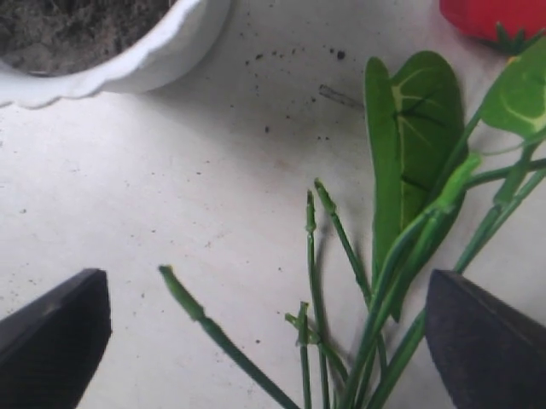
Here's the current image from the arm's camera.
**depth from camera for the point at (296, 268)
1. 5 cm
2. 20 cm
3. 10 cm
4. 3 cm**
2. 20 cm

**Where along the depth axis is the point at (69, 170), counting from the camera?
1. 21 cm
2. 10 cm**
1. 21 cm

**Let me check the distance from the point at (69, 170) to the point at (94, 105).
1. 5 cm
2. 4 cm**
2. 4 cm

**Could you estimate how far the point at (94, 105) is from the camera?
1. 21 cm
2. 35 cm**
1. 21 cm

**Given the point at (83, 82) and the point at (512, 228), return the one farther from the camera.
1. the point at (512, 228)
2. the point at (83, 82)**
1. the point at (512, 228)

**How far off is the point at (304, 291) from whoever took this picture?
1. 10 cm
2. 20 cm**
2. 20 cm

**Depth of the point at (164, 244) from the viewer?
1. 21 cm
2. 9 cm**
1. 21 cm

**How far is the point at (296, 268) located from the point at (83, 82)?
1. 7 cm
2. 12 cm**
2. 12 cm

